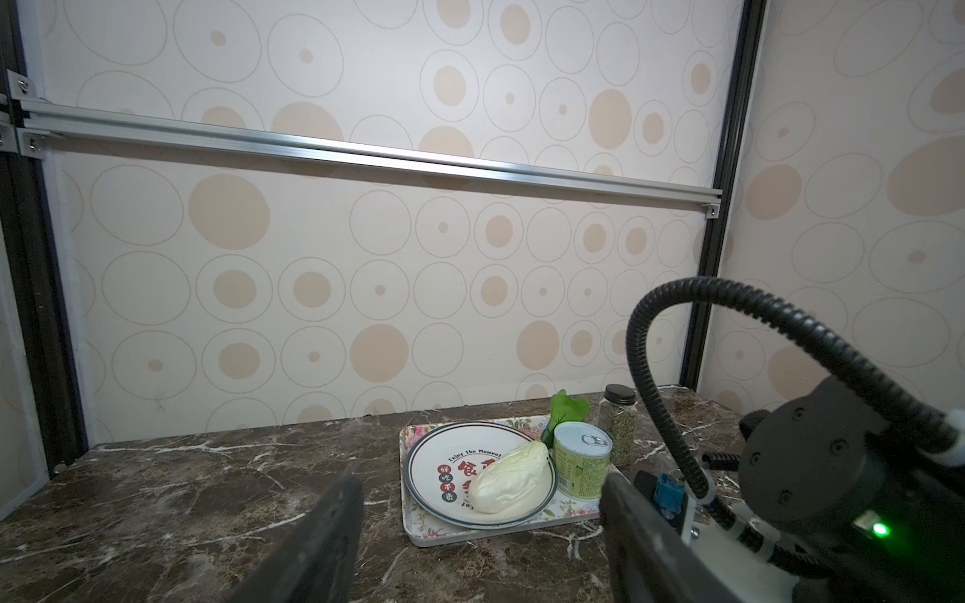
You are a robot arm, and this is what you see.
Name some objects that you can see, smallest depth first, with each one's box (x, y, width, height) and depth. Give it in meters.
floral serving tray: [400, 415, 199, 132], 0.363 m
green tin can: [553, 422, 59, 77], 0.425 m
white round plate: [405, 422, 152, 108], 0.464 m
green leafy vegetable: [541, 390, 50, 58], 0.486 m
glass spice jar: [597, 384, 40, 84], 0.492 m

